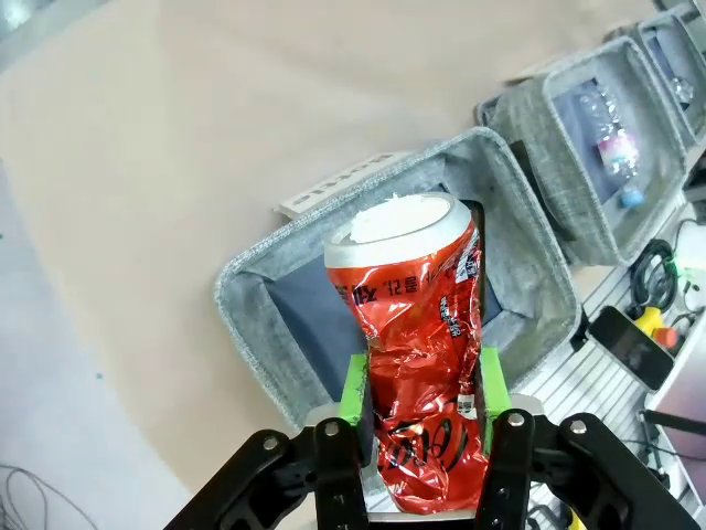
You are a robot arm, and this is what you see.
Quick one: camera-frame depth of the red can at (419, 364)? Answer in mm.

135

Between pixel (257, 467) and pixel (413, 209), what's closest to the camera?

pixel (257, 467)

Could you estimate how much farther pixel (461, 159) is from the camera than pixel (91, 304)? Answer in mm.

68

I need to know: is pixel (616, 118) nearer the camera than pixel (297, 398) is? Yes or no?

No

